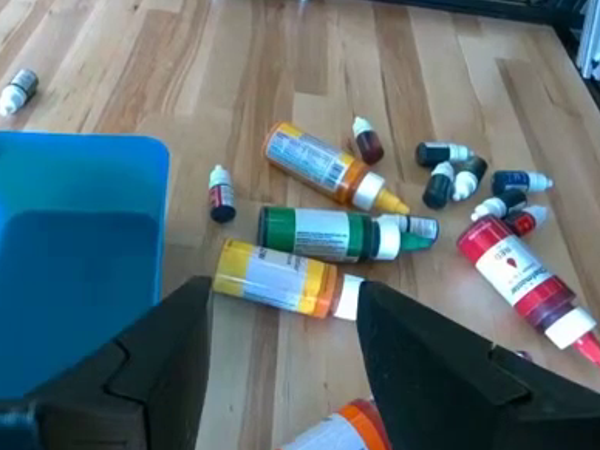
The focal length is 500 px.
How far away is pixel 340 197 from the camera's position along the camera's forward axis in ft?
1.263

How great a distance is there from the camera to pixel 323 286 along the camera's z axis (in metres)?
0.313

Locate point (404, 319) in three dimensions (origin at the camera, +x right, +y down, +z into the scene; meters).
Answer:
(0.017, 0.016, 0.087)

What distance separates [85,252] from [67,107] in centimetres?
15.9

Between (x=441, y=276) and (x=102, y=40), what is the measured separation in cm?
38.7

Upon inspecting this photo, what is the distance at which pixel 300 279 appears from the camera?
31.0 cm

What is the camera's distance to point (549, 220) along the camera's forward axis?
1.404 ft

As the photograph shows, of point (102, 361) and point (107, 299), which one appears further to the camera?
point (107, 299)

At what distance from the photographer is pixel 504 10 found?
2.086 ft

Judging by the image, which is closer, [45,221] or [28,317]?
[28,317]

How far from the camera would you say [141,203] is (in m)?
0.350

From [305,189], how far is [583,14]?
1.595ft

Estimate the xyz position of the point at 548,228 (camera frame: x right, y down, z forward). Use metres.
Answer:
(0.198, 0.002, 0.422)

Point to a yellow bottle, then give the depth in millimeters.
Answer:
(285, 279), 309 millimeters

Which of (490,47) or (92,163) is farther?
(490,47)

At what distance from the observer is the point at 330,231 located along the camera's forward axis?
339 millimetres

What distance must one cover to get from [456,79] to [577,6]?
24.1 centimetres

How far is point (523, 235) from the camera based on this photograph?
0.413m
